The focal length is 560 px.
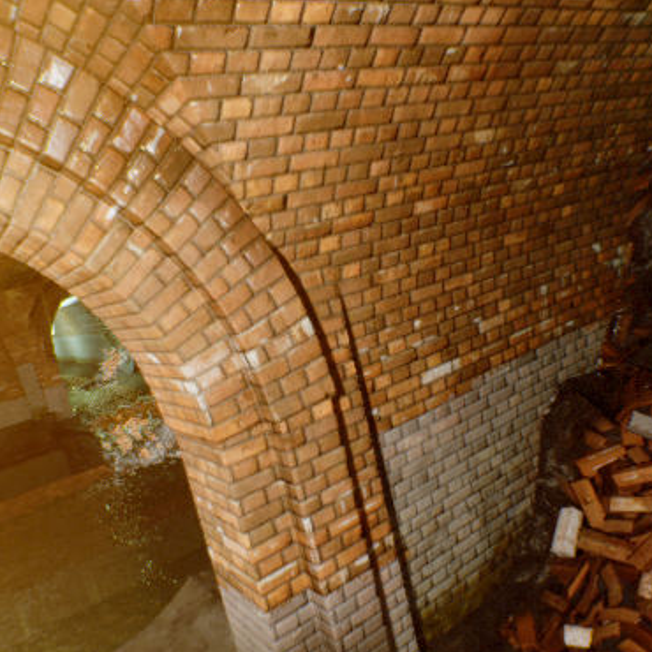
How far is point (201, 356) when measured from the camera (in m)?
2.74

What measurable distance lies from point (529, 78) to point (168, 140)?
7.34 ft

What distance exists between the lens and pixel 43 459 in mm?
13531

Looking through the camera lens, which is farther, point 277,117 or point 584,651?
point 584,651

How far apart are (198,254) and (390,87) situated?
126 cm

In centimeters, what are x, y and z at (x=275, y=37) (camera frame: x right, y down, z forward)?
(-21, -113, 230)

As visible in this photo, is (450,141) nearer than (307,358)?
No

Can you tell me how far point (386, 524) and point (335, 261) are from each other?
1.60 metres

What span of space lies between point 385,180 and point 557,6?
1257 mm

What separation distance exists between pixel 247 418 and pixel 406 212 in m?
1.56

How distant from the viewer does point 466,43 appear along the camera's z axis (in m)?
3.00

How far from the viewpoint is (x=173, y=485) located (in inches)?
621

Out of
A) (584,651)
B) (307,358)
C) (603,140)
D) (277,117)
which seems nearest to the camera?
(277,117)

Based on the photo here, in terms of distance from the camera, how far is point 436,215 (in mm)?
3649

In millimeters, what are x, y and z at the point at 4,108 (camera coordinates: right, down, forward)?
(-1251, -836, 2149)

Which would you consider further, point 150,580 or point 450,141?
point 150,580

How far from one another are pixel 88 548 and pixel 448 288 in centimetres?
1392

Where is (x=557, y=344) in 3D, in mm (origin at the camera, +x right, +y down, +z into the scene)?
(1850, 170, 4729)

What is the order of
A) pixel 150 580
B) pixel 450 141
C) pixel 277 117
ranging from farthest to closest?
pixel 150 580 → pixel 450 141 → pixel 277 117

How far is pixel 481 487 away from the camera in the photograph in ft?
13.7

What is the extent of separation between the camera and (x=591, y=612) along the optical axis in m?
3.68

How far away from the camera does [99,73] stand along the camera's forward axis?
2.31 metres

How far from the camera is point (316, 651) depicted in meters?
3.12
